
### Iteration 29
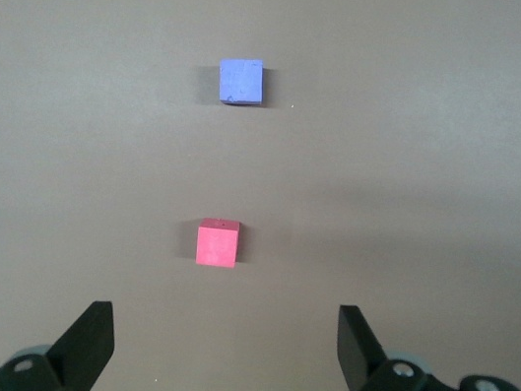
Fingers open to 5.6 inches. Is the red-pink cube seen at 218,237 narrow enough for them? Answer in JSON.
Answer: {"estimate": true}

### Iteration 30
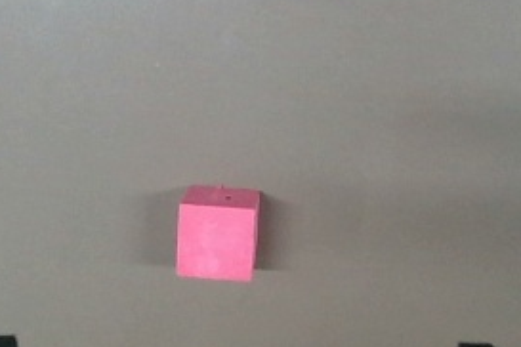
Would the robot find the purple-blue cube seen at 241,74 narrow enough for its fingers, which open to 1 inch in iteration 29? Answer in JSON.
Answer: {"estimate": false}
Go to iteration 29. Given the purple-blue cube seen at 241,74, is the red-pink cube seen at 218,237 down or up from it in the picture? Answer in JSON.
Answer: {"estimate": "down"}
